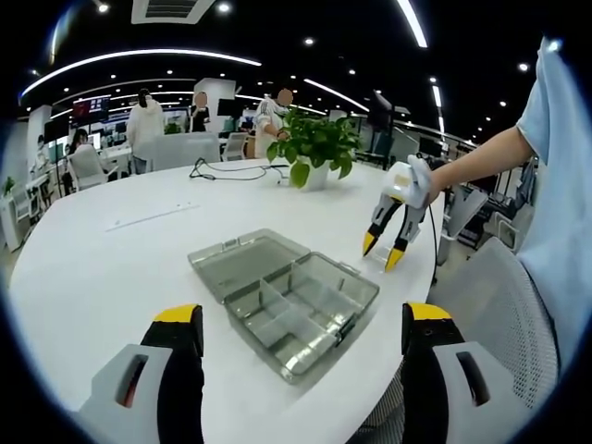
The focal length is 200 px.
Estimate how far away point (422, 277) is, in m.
0.327
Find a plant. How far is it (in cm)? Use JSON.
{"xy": [316, 149], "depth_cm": 65.4}
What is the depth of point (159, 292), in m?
0.218
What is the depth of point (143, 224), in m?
0.368
